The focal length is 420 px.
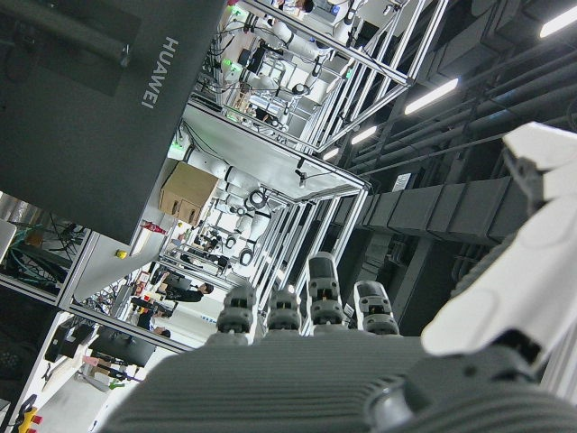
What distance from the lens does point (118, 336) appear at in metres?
2.42

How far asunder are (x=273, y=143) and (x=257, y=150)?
312mm

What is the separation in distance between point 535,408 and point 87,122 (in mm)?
675

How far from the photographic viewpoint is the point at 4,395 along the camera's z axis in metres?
2.01

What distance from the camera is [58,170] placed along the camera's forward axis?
0.64m

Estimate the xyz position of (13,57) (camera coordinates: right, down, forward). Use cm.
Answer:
(-40.9, -24.0, 61.5)

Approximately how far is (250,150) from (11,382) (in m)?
1.74

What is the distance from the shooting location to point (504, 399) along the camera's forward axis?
0.08 meters

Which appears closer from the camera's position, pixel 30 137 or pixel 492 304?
pixel 492 304

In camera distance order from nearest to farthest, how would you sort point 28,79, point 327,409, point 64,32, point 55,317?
point 327,409, point 64,32, point 28,79, point 55,317

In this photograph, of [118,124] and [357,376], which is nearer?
[357,376]

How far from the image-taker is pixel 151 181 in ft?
2.13

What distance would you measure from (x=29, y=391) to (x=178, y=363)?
2428 millimetres

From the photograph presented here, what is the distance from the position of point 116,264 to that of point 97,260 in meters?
0.47

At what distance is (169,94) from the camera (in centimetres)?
62.8

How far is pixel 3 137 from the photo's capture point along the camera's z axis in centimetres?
63.3

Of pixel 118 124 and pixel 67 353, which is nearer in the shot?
pixel 118 124

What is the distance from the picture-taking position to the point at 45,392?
226.9 cm

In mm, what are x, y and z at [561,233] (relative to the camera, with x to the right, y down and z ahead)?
(70, 4, 108)

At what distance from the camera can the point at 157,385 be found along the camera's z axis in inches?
3.91

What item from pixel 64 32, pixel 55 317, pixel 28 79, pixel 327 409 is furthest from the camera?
pixel 55 317

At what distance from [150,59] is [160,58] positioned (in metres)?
0.02

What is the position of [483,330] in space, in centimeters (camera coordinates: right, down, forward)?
(4.6, 2.7, 9.9)
